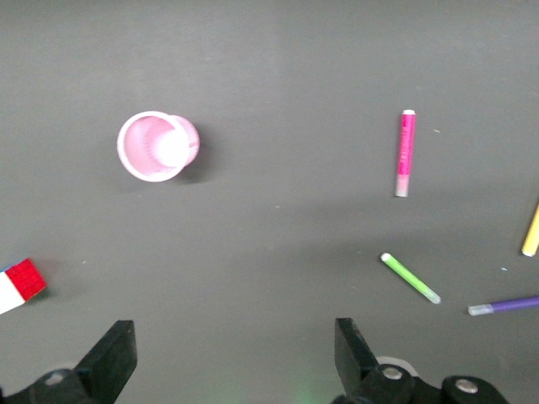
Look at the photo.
- What's the range from the camera to the pink cup located at <158, 142>?
1. 53 centimeters
2. 22 centimeters
3. 34 centimeters
- 1
- Is moving up or moving down in the wrist cam view what aims the gripper at the pink cup located at <158, 142>?
1. up
2. down
- 1
- Is the gripper more to the left than the pink cup located at <158, 142> is?
1. No
2. Yes
- 1
